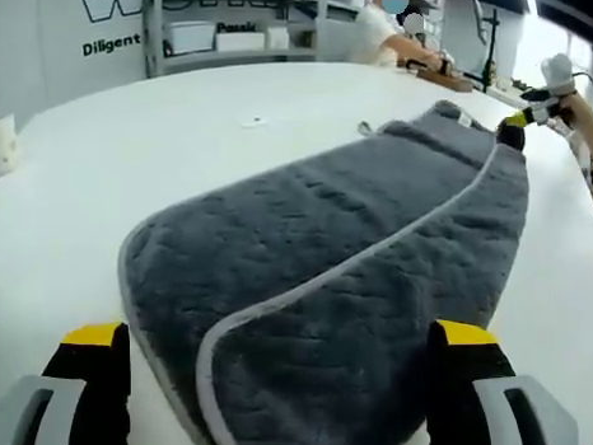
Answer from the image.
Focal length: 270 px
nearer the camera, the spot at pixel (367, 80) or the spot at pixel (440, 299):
The spot at pixel (440, 299)
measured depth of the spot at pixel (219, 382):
11 centimeters
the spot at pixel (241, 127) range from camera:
35 centimeters
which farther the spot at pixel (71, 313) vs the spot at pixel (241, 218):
The spot at pixel (241, 218)
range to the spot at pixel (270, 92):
52 centimeters
